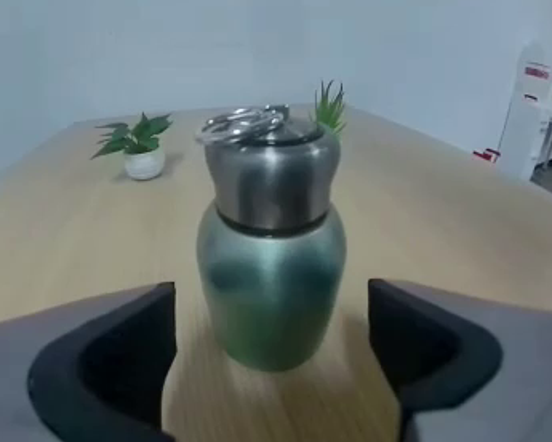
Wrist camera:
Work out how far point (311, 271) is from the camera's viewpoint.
approximately 10.8 cm

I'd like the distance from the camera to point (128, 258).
approximately 23.4 cm

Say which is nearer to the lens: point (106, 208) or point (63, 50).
point (106, 208)

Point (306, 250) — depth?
approximately 10.5 cm

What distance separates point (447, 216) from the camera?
approximately 29.7 cm

